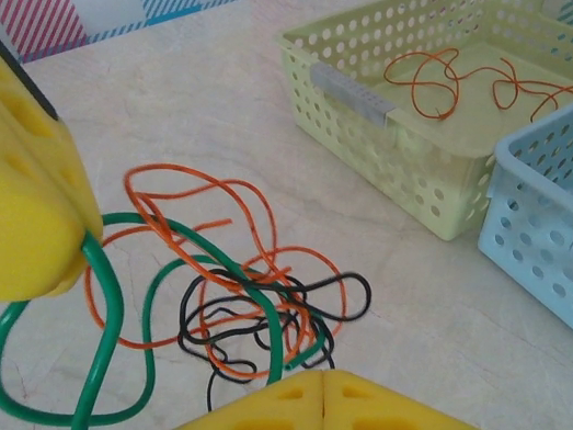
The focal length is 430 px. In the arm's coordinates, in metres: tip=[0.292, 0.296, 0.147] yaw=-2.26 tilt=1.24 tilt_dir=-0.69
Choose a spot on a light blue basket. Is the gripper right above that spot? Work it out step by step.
Light blue basket: at (561, 230)
Going straight down, the gripper lands: below the image
Error right in the image ≈ 0.122 m
Error up in the image ≈ 0.112 m
Image right, in the arm's axes = (cos(yaw), sin(yaw)) = (cos(-2.26), sin(-2.26)) = (-0.636, -0.772)
Image up, in the arm's axes = (-sin(yaw), cos(yaw)) = (0.772, -0.636)
Move = error right × image right + error up × image up = 0.122 × (-0.636, -0.772) + 0.112 × (0.772, -0.636) = (0.009, -0.165) m
New position = tip + move = (0.292, 0.296) + (0.009, -0.165) = (0.301, 0.131) m
Length of the move = √(0.009² + (-0.165)²) = 0.165 m
Lined up (within 0.02 m)? 0.165 ≥ 0.02, so no
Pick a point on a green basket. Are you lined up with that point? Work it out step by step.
Green basket: at (430, 165)
Going straight down, the gripper lands: below the image
Error right in the image ≈ 0.067 m
Error up in the image ≈ 0.173 m
Image right, in the arm's axes = (cos(yaw), sin(yaw)) = (cos(-2.26), sin(-2.26)) = (-0.636, -0.772)
Image up, in the arm's axes = (-sin(yaw), cos(yaw)) = (0.772, -0.636)
Move = error right × image right + error up × image up = 0.067 × (-0.636, -0.772) + 0.173 × (0.772, -0.636) = (0.091, -0.162) m
New position = tip + move = (0.292, 0.296) + (0.091, -0.162) = (0.383, 0.134) m
Length of the move = √(0.091² + (-0.162)²) = 0.186 m
Lined up (within 0.02 m)? 0.186 ≥ 0.02, so no
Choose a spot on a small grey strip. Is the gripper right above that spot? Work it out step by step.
Small grey strip: at (350, 92)
Going straight down, the gripper lands: below the image
Error right in the image ≈ 0.020 m
Error up in the image ≈ 0.220 m
Image right, in the arm's axes = (cos(yaw), sin(yaw)) = (cos(-2.26), sin(-2.26)) = (-0.636, -0.772)
Image up, in the arm's axes = (-sin(yaw), cos(yaw)) = (0.772, -0.636)
Move = error right × image right + error up × image up = 0.020 × (-0.636, -0.772) + 0.220 × (0.772, -0.636) = (0.157, -0.155) m
New position = tip + move = (0.292, 0.296) + (0.157, -0.155) = (0.449, 0.141) m
Length of the move = √(0.157² + (-0.155)²) = 0.221 m
Lined up (within 0.02 m)? 0.221 ≥ 0.02, so no
